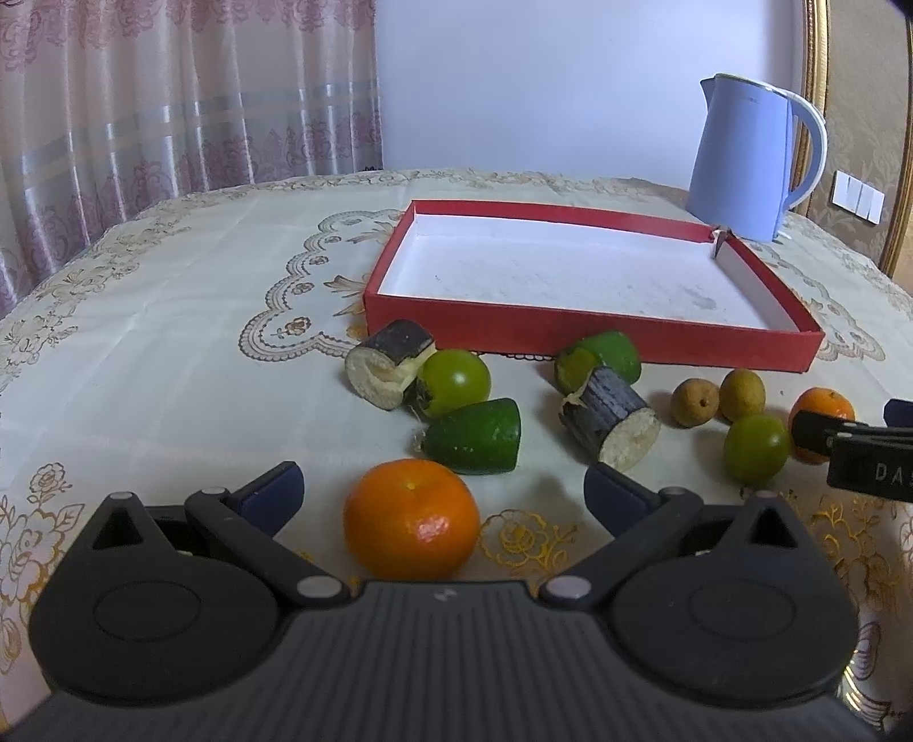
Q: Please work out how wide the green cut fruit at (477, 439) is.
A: 3.7 cm
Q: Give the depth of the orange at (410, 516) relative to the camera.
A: 11.7 cm
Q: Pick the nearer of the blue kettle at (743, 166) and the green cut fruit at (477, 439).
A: the green cut fruit
